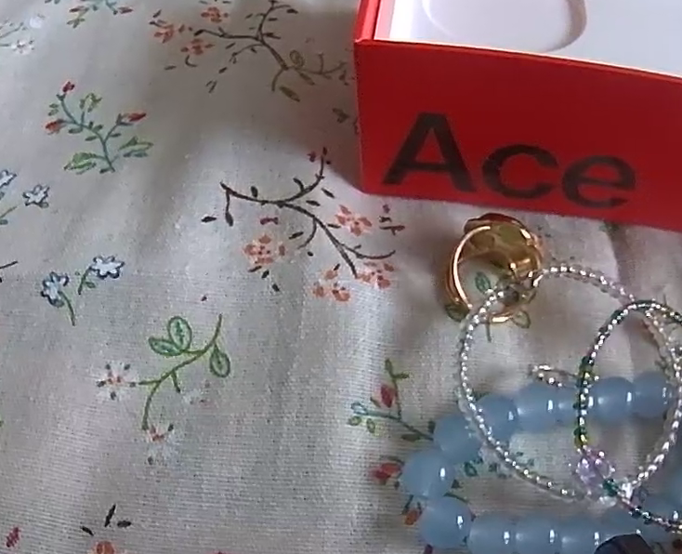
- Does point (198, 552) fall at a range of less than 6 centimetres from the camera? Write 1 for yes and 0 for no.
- 0
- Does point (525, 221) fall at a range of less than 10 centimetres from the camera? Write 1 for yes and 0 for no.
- 0
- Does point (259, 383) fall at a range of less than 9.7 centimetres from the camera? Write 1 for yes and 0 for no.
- 0
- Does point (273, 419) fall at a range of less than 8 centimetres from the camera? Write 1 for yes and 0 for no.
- 0
